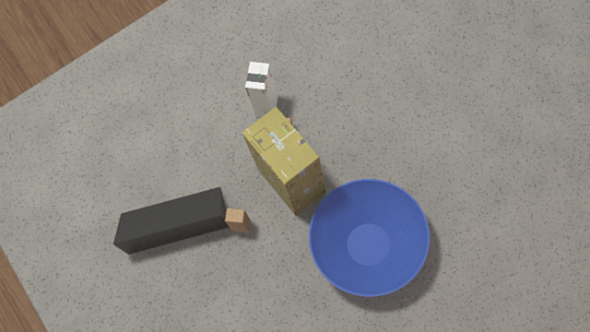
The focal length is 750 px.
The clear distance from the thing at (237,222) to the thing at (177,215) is 0.005 m.
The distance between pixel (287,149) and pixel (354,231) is 0.186 m.
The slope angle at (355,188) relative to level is 54 degrees.
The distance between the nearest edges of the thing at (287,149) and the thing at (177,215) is 0.059 m.
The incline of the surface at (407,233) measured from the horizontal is 45 degrees.
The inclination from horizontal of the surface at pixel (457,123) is 0 degrees.
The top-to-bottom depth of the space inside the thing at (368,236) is 0.051 m.
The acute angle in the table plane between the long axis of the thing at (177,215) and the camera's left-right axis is 14 degrees.
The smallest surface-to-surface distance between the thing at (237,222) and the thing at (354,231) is 0.089 m.
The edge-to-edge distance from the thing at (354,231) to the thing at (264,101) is 0.154 m.
